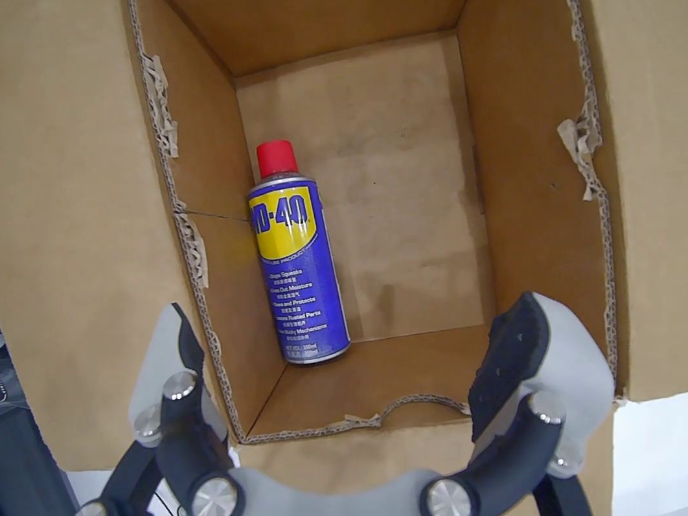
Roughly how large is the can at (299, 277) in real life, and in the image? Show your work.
True size ≈ 19.3 cm
Edges: (271, 141), (317, 363)
Size in pixels = √((317 − 271)² + (363 − 141)²) = 227 px
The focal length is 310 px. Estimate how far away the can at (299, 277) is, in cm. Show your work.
Depth = focal length × true size ÷ size in pixels = 310 × 19.3 ÷ 227 = 26.4 cm
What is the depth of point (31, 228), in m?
0.162
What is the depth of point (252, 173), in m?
0.304
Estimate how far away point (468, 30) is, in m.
0.248
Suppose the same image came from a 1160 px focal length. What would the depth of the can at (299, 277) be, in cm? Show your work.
Depth = focal length × true size ÷ size in pixels = 1160 × 19.3 ÷ 227 = 98.6 cm
